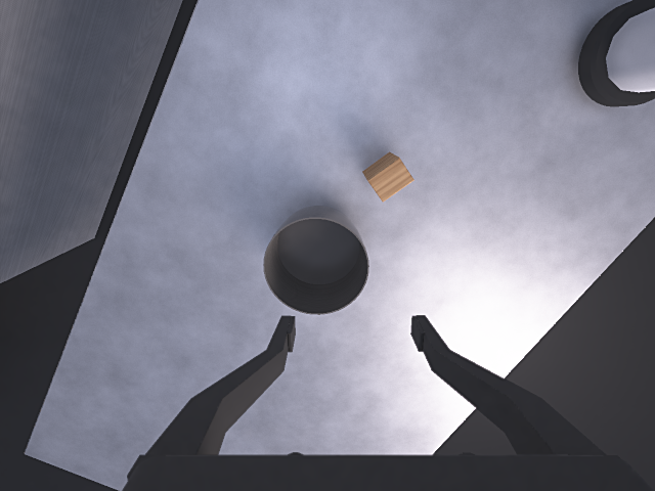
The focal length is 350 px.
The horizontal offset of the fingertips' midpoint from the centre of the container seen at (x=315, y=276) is 6 centimeters.
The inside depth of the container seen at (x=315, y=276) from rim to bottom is 6 centimeters.
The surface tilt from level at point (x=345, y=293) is 87 degrees.
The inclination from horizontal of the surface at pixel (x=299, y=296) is 87 degrees.
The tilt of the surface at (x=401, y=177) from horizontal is 0 degrees.
